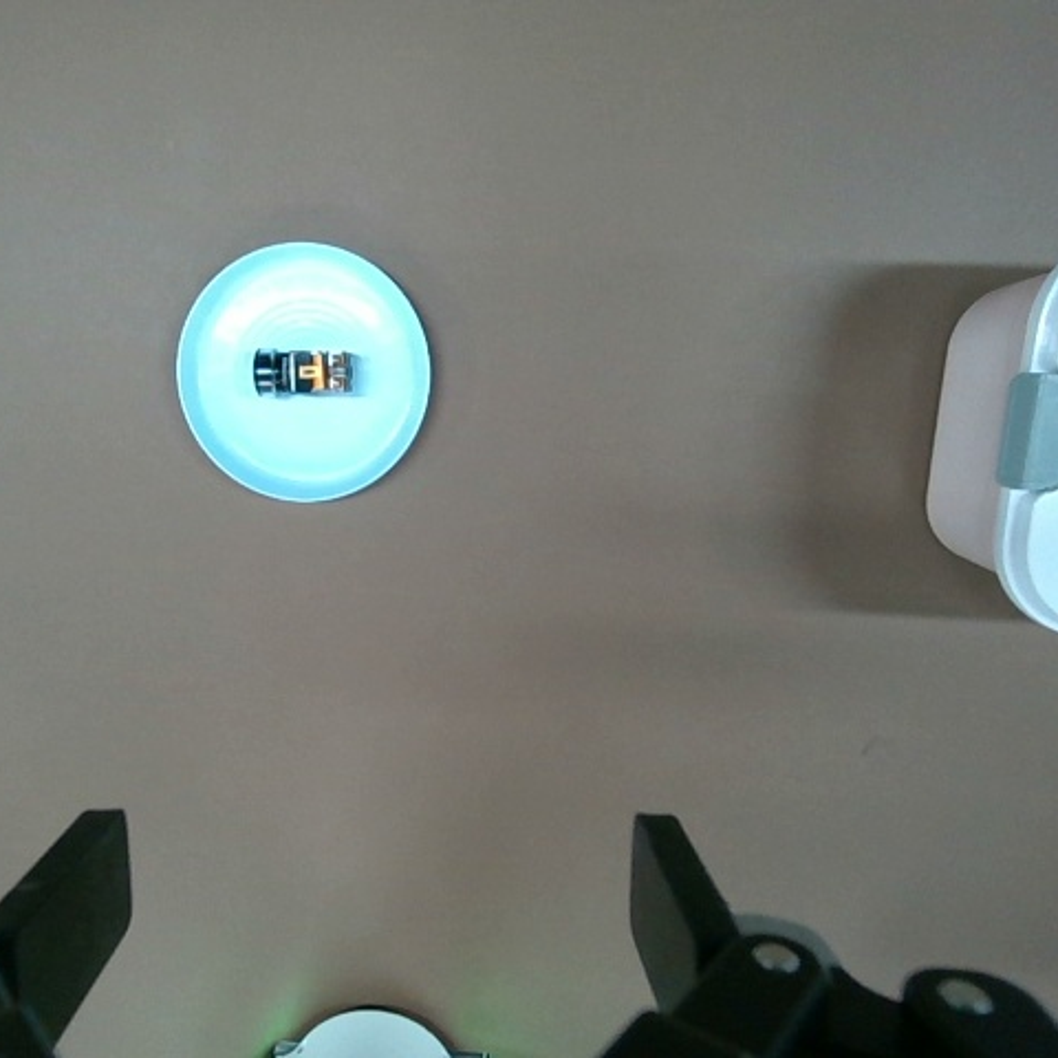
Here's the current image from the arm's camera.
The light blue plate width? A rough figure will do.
The light blue plate: about 18cm.
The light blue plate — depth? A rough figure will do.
62cm, roughly.
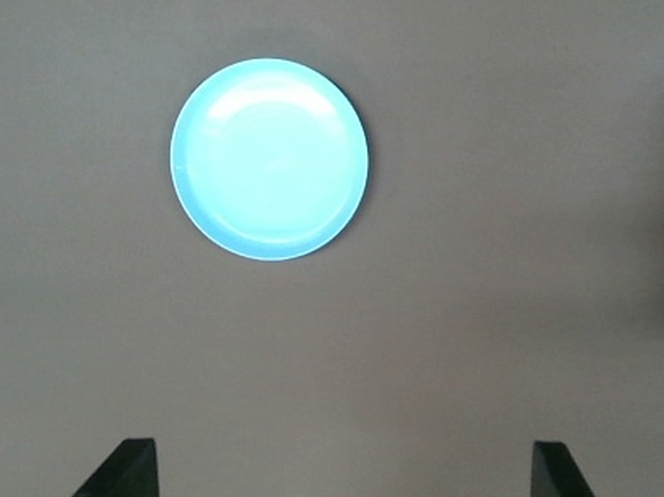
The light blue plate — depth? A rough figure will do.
59cm, roughly.
